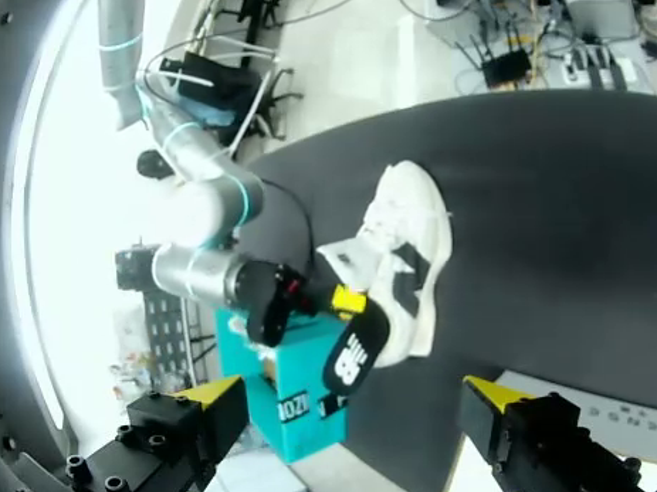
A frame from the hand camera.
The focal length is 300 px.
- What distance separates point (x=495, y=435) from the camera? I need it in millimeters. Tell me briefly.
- Looking through the camera, point (x=495, y=435) is about 68 mm away.
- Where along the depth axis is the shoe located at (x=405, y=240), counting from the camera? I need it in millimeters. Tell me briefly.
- Seen from the camera, the shoe located at (x=405, y=240) lies at a depth of 377 mm.
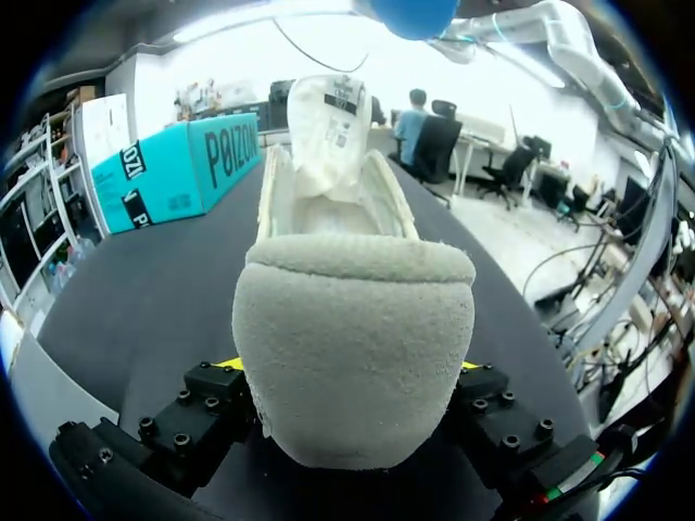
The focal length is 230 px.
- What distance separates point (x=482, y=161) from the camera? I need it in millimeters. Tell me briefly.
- Looking through the camera, point (x=482, y=161) is about 2928 mm away.
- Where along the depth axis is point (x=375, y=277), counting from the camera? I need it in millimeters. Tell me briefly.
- Seen from the camera, point (x=375, y=277) lies at a depth of 56 mm.
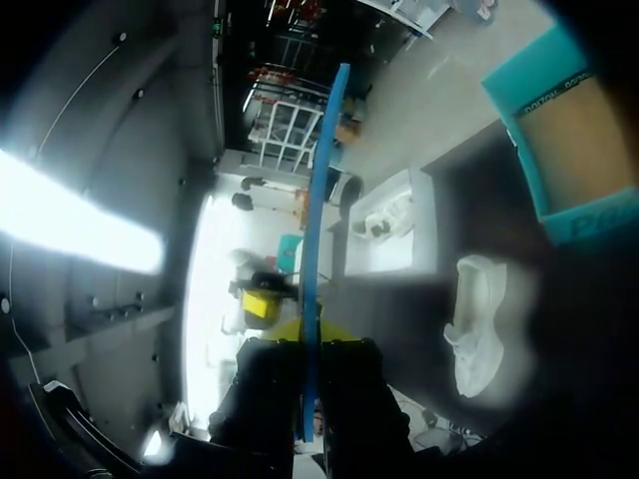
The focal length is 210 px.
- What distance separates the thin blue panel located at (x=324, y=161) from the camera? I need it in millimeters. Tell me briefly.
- Looking through the camera, the thin blue panel located at (x=324, y=161) is about 104 mm away.
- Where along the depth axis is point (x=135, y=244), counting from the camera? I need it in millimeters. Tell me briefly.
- Seen from the camera, point (x=135, y=244) lies at a depth of 2684 mm.
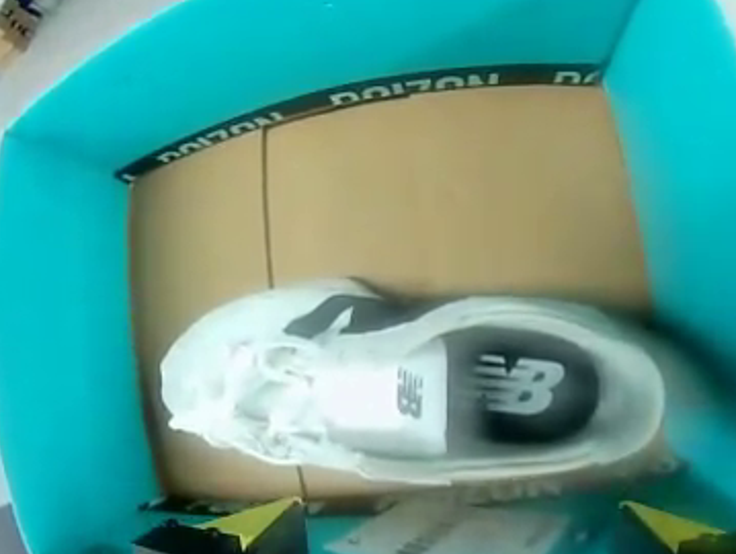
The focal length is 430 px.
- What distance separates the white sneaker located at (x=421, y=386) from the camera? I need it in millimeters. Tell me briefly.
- Looking through the camera, the white sneaker located at (x=421, y=386) is about 183 mm away.
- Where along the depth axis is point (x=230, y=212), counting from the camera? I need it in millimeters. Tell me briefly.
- Seen from the camera, point (x=230, y=212) lies at a depth of 317 mm.
